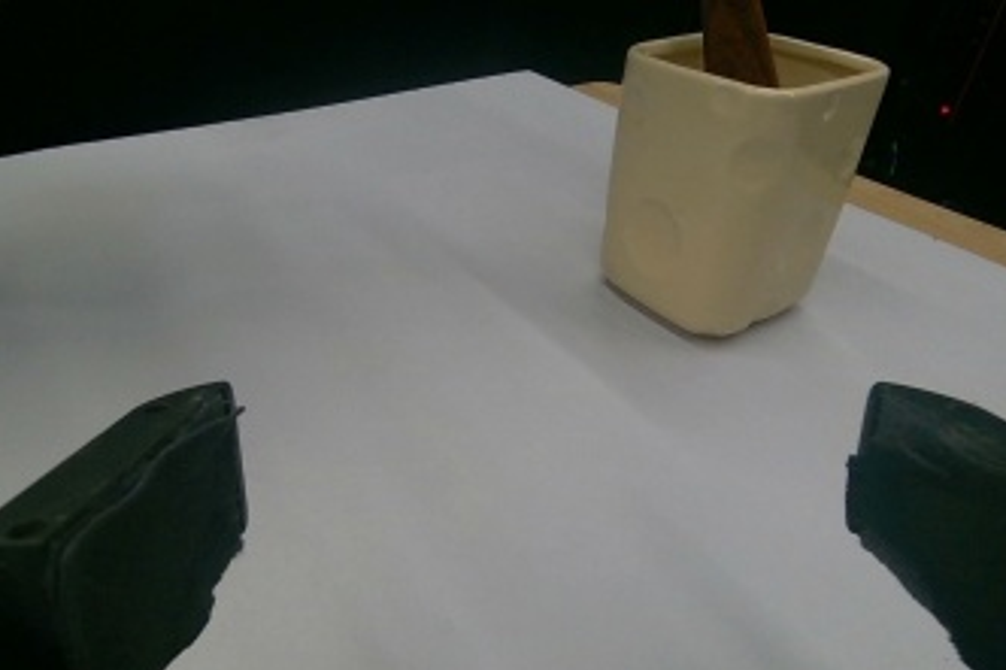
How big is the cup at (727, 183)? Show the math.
Real size ≈ 10.3 cm
Endpoints: (691, 332), (752, 85)
Size in pixels = √((752 - 691)² + (332 - 85)²) = 254 px
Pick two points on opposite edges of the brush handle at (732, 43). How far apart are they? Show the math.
Real size ≈ 2.3 cm
Endpoints: (704, 43), (768, 43)
Size in pixels = 768 - 704 = 64 px
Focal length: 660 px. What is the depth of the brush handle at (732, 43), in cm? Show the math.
Depth = focal length × real size / size in pixels = 660 × 2.3 / 64 = 23.7 cm
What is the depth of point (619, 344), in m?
0.296
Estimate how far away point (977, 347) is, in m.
0.299
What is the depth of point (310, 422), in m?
0.254
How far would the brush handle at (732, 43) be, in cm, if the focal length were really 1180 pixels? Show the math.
Depth = focal length × real size / size in pixels = 1180 × 2.3 / 64 = 42.4 cm
